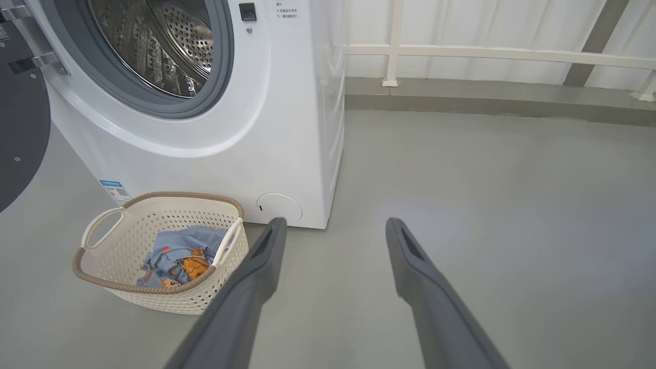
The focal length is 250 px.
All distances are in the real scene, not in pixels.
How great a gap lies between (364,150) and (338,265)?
437 mm

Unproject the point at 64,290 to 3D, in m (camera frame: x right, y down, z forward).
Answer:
(-0.548, 0.220, 0.513)

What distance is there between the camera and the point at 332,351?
0.409m

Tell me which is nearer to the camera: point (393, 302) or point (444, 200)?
point (393, 302)

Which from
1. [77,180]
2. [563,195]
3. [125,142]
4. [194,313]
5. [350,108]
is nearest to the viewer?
[194,313]

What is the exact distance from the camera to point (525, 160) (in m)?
0.769

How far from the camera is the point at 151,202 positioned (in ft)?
1.772

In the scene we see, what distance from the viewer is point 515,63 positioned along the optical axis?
1.050 metres

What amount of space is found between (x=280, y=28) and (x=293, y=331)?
46.4 centimetres

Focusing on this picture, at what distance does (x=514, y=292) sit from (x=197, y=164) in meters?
0.648

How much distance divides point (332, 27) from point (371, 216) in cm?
41.0

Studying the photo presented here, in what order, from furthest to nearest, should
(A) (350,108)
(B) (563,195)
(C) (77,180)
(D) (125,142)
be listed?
(A) (350,108), (C) (77,180), (B) (563,195), (D) (125,142)

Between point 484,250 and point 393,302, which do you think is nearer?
point 393,302

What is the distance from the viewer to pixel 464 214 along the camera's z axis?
0.614 m

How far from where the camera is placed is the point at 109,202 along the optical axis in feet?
2.348

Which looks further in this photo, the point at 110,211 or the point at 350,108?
the point at 350,108

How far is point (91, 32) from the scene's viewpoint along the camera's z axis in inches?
16.15

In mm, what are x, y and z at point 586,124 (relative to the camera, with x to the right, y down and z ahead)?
(955, -223, 909)

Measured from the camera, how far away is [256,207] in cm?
56.2

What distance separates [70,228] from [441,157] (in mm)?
1053

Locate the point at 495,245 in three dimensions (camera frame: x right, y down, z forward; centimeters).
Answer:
(36.0, 13.0, 54.3)

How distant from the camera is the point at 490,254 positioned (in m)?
0.528

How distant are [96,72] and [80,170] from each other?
624 mm
